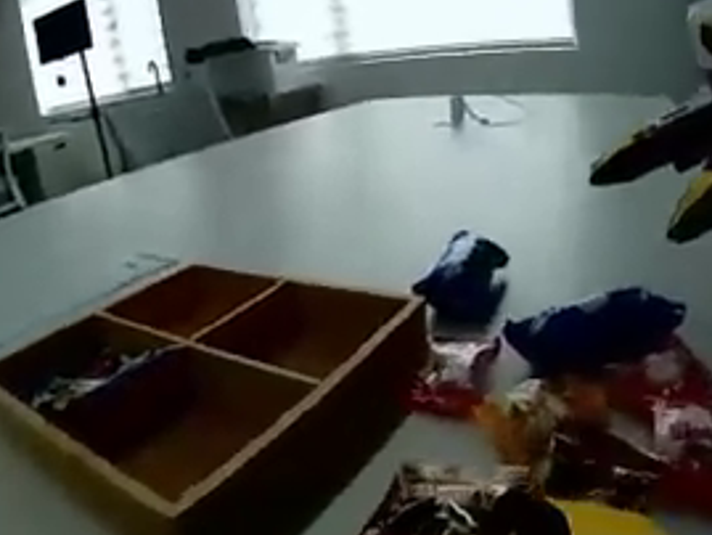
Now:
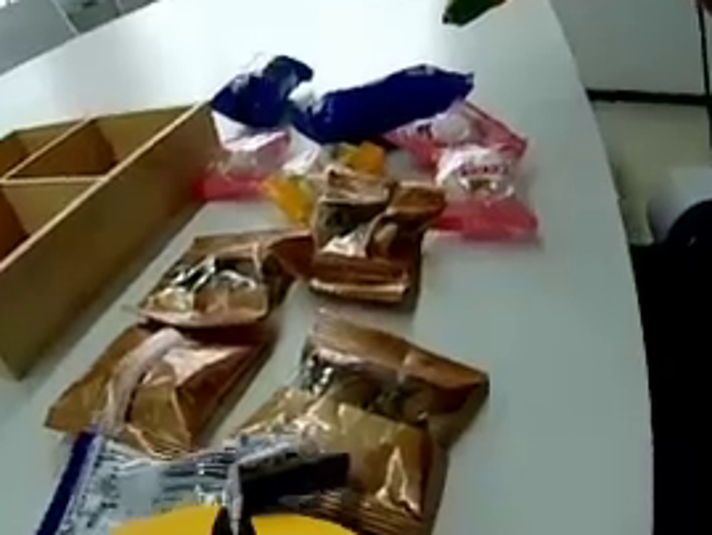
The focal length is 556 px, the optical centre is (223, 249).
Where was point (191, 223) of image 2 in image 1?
[395, 437]
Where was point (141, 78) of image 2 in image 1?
[312, 215]
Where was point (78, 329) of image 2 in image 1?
out of view
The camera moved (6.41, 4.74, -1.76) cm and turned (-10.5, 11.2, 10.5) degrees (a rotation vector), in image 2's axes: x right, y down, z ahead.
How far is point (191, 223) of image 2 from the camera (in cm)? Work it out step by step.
Same point in image 1: (395, 437)
Lens distortion: too large to triangulate
Depth ≈ 31.0 cm
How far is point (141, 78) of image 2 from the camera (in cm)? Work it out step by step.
Same point in image 1: (312, 215)
Lens distortion: too large to triangulate
Depth ≈ 69.1 cm
